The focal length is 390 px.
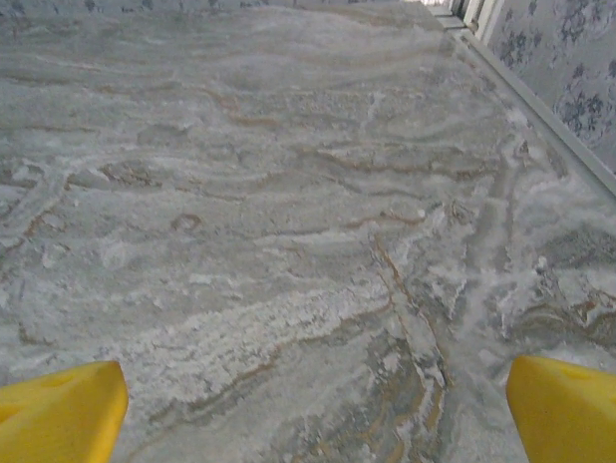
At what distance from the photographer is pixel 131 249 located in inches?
7.44

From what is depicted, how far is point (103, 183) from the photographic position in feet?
0.711

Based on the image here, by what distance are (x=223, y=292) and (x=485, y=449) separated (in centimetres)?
12.0

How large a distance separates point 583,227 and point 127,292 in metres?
0.235

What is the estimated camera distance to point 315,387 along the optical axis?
0.495 ft

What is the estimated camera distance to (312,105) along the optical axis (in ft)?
0.888

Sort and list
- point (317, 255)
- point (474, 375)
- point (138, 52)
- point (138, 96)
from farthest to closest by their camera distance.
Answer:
point (138, 52) > point (138, 96) > point (317, 255) > point (474, 375)

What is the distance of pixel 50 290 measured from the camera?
17.4 cm

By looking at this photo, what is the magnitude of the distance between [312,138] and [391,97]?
77mm

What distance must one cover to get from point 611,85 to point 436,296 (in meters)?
0.248

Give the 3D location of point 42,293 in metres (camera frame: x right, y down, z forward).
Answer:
(-0.118, 0.028, 0.173)

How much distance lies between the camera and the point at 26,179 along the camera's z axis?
0.217 meters

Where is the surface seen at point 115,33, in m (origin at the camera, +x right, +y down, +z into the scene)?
(-0.163, -0.168, 0.328)

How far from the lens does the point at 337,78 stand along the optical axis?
295 mm

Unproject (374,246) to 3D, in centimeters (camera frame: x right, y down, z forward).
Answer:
(3.3, 0.8, 19.5)

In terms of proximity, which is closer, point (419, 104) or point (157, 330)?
point (157, 330)

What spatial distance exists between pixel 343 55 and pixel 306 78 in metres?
0.048

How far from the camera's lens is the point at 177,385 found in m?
0.150

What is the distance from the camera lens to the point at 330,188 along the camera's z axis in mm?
220

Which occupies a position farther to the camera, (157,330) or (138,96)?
(138,96)

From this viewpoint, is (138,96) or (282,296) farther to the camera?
(138,96)

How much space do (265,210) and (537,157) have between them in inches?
6.94

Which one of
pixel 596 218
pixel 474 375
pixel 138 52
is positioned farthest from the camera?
pixel 138 52
